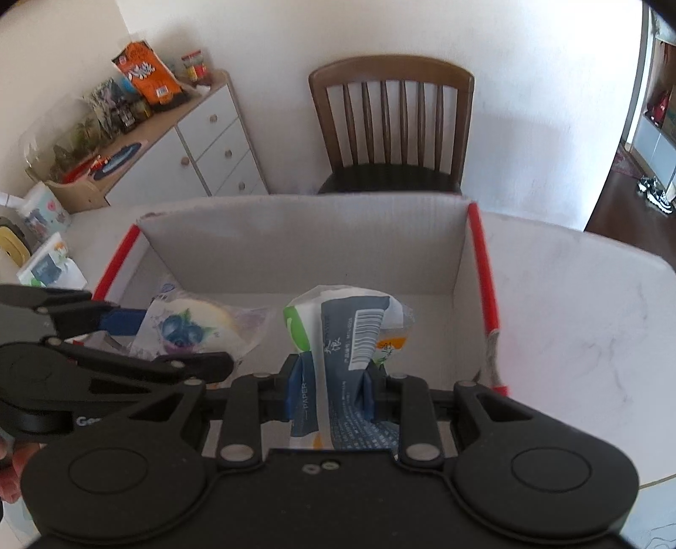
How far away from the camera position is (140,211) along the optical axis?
0.453 m

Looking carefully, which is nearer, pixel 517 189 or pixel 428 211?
pixel 428 211

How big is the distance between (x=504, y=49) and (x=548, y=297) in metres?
0.762

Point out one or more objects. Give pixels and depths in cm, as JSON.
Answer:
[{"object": "big open cardboard box", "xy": [304, 249], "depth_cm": 24.7}, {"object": "white desk", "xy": [571, 296], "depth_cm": 24.8}]

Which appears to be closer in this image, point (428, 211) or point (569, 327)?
point (428, 211)

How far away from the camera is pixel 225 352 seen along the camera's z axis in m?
0.170

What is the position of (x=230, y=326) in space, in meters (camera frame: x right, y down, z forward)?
(-0.064, 0.031, 0.180)

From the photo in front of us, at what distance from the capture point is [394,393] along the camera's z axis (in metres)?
0.095

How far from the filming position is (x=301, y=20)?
66.4 centimetres

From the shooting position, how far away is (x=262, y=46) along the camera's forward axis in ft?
2.446

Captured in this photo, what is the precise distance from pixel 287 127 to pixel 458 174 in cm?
57.7

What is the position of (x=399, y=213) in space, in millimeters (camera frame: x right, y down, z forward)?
(41, -41, 206)

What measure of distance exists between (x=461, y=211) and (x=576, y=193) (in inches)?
41.77

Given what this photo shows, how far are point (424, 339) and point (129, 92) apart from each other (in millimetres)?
1084

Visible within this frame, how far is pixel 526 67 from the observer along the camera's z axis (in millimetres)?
613

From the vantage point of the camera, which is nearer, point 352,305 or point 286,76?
point 352,305

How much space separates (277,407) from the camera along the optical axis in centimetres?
8.9

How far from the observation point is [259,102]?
2.993 feet
